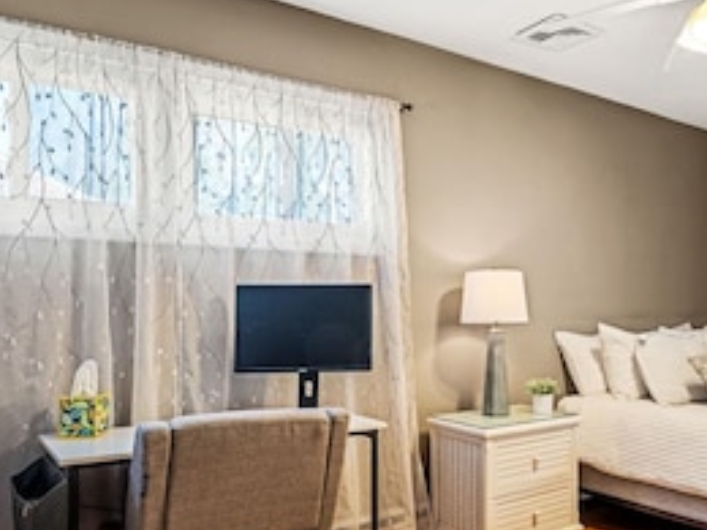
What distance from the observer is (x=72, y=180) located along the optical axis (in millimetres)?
2846

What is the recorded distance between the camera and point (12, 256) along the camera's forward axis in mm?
2754

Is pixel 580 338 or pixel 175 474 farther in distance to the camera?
pixel 580 338

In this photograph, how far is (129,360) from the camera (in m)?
2.92

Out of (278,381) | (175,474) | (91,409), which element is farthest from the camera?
(278,381)

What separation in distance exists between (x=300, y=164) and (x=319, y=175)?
0.31 ft

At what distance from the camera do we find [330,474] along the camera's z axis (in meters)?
2.36

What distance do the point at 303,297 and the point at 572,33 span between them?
1532 millimetres

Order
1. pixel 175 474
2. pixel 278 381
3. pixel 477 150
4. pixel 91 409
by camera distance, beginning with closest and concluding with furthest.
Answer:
pixel 175 474
pixel 91 409
pixel 278 381
pixel 477 150

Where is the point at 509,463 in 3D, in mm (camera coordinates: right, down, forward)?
(728, 916, 3166)

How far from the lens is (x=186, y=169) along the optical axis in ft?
9.95

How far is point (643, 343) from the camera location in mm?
3738

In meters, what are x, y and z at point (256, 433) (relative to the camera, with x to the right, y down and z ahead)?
(-0.26, 0.50, 2.21)

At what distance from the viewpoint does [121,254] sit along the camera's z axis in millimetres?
2928

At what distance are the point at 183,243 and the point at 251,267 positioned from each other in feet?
0.92

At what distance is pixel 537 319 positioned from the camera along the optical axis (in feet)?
13.2

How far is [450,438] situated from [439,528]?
454mm

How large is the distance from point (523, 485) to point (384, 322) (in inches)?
39.5

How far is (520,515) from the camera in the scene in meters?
3.19

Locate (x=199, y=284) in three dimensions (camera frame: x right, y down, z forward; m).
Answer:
(-0.56, 0.09, 3.03)

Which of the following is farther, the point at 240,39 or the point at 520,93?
the point at 520,93

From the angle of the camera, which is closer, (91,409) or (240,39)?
(91,409)

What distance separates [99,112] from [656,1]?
203 centimetres
